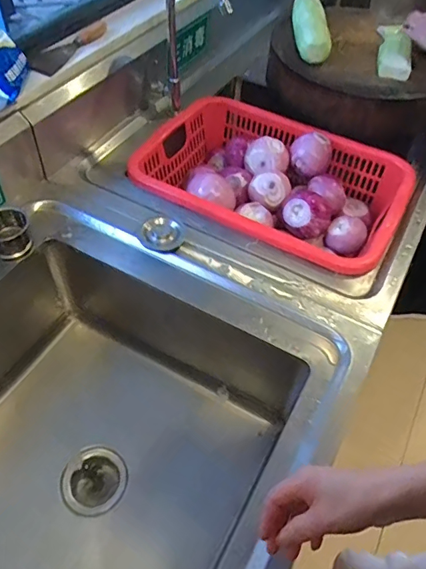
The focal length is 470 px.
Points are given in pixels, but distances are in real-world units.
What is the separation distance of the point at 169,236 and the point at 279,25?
1.977ft

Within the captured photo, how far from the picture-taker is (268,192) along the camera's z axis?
0.928m

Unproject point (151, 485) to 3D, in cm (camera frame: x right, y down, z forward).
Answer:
(-10.4, 34.1, 80.4)

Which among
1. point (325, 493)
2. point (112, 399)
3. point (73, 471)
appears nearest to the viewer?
point (325, 493)

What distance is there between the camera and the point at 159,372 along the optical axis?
2.958ft

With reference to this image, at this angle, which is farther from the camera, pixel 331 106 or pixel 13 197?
pixel 331 106

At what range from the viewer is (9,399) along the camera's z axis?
84.9cm

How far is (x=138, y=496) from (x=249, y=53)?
1.013m

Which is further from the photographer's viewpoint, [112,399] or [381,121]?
[381,121]

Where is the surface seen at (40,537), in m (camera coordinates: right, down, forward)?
(-0.269, 0.394, 0.737)

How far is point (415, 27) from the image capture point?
1.021 metres

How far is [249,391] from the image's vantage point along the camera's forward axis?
0.852 m

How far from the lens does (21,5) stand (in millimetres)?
870

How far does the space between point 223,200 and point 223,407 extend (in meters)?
0.387

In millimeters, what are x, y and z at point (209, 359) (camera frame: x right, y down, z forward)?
(-6, 136, 853)

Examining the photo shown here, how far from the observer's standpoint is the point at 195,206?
2.834ft

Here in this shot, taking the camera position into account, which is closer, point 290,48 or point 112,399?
point 112,399

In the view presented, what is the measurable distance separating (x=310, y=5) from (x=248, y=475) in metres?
0.975

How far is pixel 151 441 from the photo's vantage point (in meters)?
0.839

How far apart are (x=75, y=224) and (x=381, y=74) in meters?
0.711

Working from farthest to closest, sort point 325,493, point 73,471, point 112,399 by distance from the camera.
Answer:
point 112,399 → point 73,471 → point 325,493

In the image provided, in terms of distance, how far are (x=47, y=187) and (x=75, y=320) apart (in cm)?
26.2

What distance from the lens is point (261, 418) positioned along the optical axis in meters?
0.849
